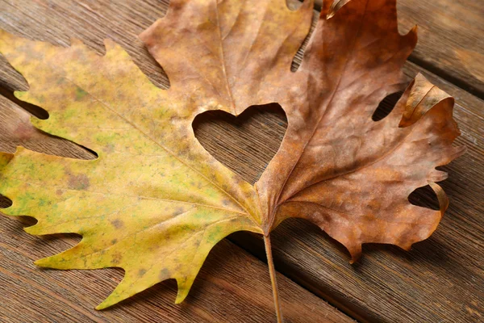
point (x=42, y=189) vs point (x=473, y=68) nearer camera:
point (x=42, y=189)
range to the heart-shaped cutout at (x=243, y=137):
31.7 centimetres
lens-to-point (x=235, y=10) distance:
30.8 centimetres
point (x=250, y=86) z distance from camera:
30.3 centimetres
